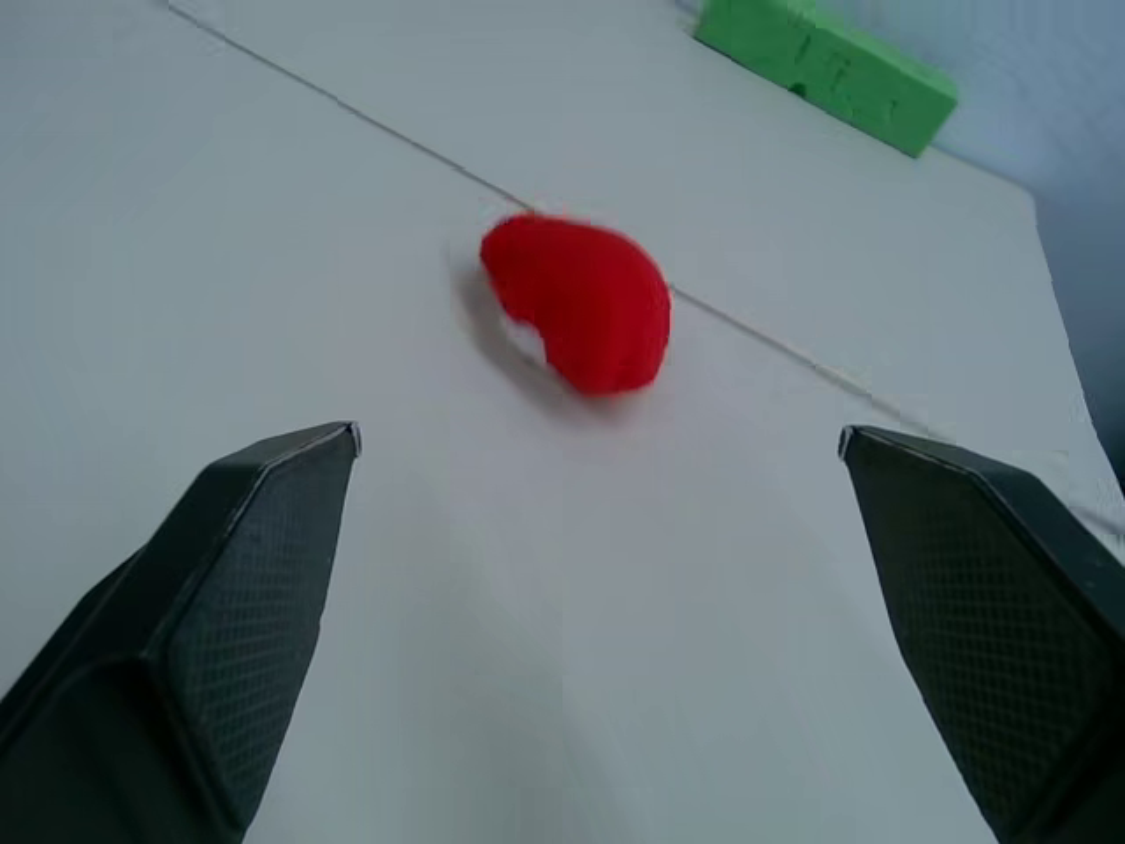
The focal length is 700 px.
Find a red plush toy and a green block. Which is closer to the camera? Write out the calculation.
Red plush toy: pixel (579, 298), depth ≈ 20.3 cm
Green block: pixel (827, 72), depth ≈ 50.8 cm
Compare the depths: 20.3 < 50.8
Closer to the camera: red plush toy
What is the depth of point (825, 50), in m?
0.498
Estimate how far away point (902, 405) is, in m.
0.278
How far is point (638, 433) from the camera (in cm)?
21.7
